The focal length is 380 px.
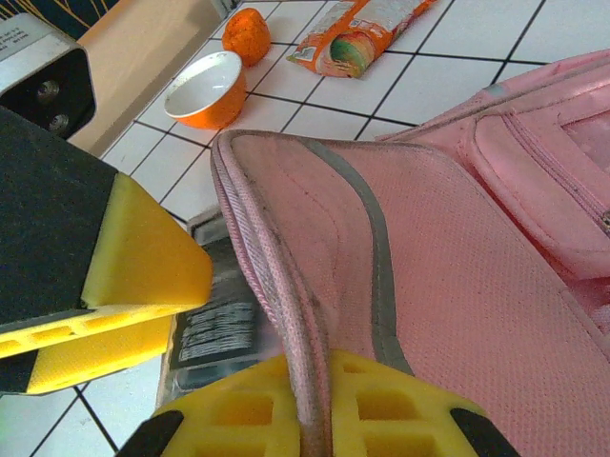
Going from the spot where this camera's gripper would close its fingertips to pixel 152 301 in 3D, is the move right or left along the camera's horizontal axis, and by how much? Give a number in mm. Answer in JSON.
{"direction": "left", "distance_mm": 38}

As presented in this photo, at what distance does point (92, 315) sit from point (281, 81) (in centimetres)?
47.7

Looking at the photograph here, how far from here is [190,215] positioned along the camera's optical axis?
0.44 m

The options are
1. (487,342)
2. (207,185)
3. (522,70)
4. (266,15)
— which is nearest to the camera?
(487,342)

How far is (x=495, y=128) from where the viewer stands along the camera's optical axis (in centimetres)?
23.5

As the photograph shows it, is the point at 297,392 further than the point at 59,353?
No

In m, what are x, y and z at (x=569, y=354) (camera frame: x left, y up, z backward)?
(-0.119, -0.055, -0.167)

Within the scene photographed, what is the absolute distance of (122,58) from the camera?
0.65 metres

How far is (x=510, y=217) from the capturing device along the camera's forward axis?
21.3cm

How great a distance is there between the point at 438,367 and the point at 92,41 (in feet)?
2.32

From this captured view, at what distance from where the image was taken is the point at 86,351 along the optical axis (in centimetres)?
14.6

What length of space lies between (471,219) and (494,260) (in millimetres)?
27

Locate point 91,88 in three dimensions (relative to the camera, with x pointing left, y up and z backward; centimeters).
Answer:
(9.4, 6.3, -16.3)

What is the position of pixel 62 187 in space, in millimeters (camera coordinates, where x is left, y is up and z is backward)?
(54, 10, -83)

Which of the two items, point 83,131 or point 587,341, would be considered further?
point 83,131

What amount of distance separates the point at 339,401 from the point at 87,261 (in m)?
0.06

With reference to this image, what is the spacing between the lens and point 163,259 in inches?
3.74

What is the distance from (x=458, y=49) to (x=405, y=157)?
24.1 centimetres

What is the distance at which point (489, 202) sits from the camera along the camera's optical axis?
215 mm

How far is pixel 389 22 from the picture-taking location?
0.43 m

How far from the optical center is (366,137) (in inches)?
15.50

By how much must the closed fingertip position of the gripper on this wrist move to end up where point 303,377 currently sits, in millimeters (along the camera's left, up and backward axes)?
(2, 8, 23)

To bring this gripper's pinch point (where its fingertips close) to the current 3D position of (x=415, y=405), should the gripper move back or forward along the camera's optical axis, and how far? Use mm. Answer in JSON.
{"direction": "back", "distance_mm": 28}

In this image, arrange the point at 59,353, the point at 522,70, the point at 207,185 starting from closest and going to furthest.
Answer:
the point at 59,353 < the point at 522,70 < the point at 207,185

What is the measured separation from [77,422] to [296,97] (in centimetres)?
42.3

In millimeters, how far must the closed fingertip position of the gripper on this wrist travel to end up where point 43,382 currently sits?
112

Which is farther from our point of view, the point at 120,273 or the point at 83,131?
the point at 83,131
